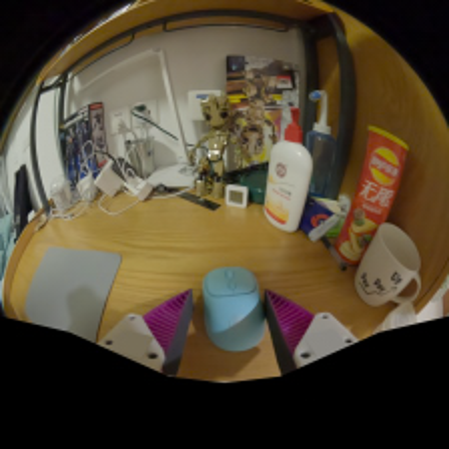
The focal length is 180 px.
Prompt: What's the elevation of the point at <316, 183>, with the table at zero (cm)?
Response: It's 4.5 cm up.

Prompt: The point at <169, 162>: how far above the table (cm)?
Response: Its height is 3.7 cm.

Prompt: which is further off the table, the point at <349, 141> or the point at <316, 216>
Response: The point at <349, 141> is higher.

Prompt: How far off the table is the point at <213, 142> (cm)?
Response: It's 11.4 cm up.

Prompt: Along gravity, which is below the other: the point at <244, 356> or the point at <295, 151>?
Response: The point at <244, 356> is lower.

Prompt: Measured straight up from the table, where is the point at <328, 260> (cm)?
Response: It's 0.0 cm up.

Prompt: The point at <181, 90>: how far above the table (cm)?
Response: Its height is 26.7 cm.

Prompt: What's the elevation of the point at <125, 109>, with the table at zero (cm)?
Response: It's 24.2 cm up.

